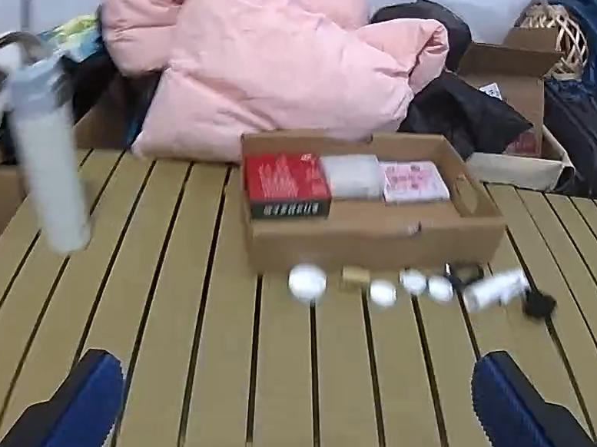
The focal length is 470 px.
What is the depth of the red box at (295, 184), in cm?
60.8
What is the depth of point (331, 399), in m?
0.415
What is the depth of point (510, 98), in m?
0.838
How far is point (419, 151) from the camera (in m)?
0.694
